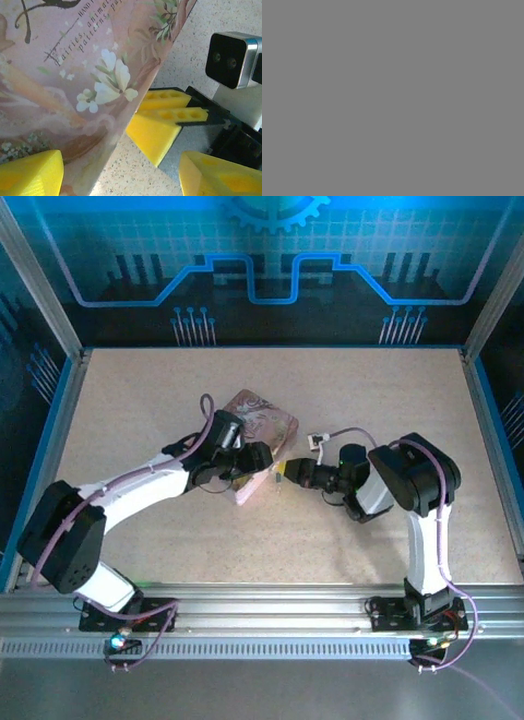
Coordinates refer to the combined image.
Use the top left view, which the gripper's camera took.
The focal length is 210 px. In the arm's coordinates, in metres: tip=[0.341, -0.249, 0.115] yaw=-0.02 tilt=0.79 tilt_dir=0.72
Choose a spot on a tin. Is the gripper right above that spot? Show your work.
Tin: at (54, 63)
Where the gripper would land: (99, 151)
Offset right in the picture ≈ -0.025 m
Offset up in the picture ≈ 0.044 m
Picture right, in the arm's axes = (cos(yaw), sin(yaw)) = (cos(-0.02), sin(-0.02)) = (1.000, -0.020)
Picture up, in the arm's axes = (-sin(yaw), cos(yaw)) = (0.020, 1.000)
Move = offset right × picture right + offset up × picture up = -0.025 × (1.000, -0.020) + 0.044 × (0.020, 1.000) = (-0.024, 0.044) m
Target = tip + move = (0.341, -0.249) + (-0.024, 0.044) = (0.317, -0.205) m
Length of the move = √((-0.024)² + 0.044²) = 0.050 m
Lined up (within 0.02 m)? 0.050 ≥ 0.02, so no
